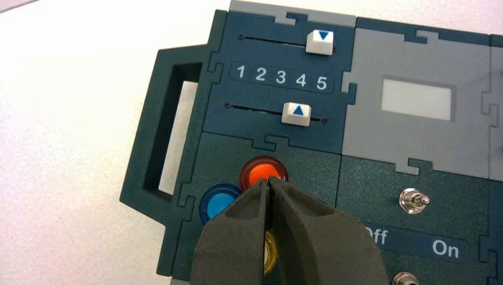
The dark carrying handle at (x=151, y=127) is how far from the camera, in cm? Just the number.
18.8

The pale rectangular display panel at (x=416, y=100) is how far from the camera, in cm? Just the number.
18.5

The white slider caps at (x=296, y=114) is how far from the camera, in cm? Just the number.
17.0

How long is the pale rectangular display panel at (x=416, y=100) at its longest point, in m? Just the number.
0.050

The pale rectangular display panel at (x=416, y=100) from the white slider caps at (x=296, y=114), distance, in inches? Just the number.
3.7

